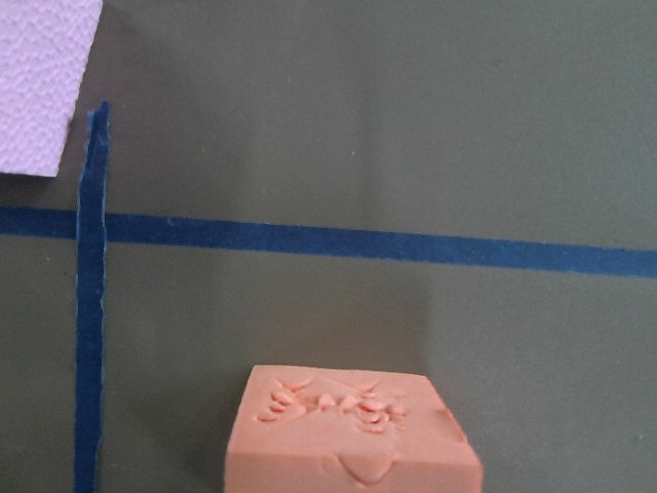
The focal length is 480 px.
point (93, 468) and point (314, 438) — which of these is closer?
point (314, 438)

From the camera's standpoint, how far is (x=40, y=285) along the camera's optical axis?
0.163 meters

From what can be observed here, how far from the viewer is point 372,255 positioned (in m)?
0.167

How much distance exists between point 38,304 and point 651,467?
23.3 centimetres

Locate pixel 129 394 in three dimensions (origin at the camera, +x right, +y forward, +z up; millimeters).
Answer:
(-70, 168, -52)

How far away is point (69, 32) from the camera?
0.460ft

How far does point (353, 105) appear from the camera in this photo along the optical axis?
161 mm

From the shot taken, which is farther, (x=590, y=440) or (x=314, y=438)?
(x=590, y=440)

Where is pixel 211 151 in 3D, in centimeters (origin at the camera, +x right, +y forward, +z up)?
(-3.9, 16.1, 3.3)

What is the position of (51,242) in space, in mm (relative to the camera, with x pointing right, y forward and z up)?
(-94, 162, 2)

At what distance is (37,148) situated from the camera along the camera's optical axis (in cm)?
14.2

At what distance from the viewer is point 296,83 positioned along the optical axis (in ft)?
0.524

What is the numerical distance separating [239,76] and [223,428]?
0.123 metres

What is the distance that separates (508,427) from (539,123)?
0.110 m

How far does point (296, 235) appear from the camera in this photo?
0.165 m

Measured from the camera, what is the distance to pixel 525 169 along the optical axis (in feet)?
0.546

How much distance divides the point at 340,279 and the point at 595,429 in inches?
4.42

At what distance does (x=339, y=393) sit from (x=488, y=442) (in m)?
0.067

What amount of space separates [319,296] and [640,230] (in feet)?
0.385

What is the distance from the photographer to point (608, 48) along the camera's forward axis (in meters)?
0.163
